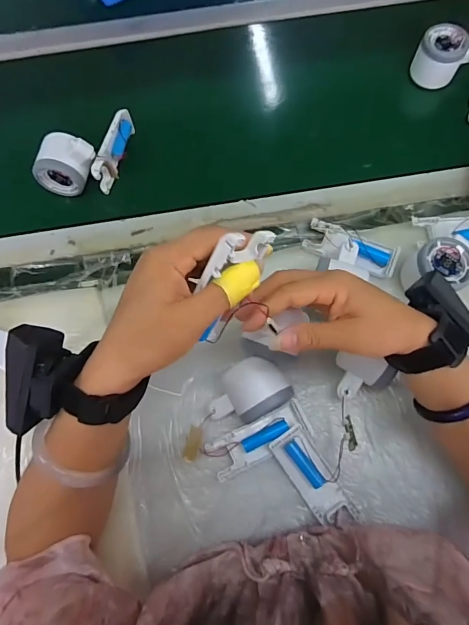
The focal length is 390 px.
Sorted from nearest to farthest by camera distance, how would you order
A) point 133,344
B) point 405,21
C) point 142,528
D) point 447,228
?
point 133,344 → point 142,528 → point 447,228 → point 405,21

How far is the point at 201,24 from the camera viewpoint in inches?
24.80

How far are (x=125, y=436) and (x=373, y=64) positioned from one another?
0.70 metres

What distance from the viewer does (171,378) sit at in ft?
1.40

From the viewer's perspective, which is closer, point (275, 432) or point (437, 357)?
point (437, 357)

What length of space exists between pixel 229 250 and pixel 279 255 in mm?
219

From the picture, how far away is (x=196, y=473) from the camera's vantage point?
0.40 metres

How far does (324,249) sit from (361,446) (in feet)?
0.72

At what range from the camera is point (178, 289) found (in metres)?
0.25

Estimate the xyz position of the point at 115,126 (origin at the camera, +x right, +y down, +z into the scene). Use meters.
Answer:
(-0.149, -0.234, 0.495)

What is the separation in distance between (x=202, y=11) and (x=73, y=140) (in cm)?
35.0

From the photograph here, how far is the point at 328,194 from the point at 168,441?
34.8 centimetres

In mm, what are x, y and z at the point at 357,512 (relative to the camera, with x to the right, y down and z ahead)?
(118, 192, 378)

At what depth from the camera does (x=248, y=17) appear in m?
0.63

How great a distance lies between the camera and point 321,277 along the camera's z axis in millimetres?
307

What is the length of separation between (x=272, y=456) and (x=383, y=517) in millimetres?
121

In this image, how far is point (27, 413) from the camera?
0.26m

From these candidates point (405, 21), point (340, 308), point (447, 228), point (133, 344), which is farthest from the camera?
point (405, 21)

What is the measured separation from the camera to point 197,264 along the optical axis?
261 mm

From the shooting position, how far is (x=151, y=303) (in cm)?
24.9

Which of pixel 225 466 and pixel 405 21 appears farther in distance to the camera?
pixel 405 21

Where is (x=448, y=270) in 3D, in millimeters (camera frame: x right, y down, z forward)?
(217, -43, 400)
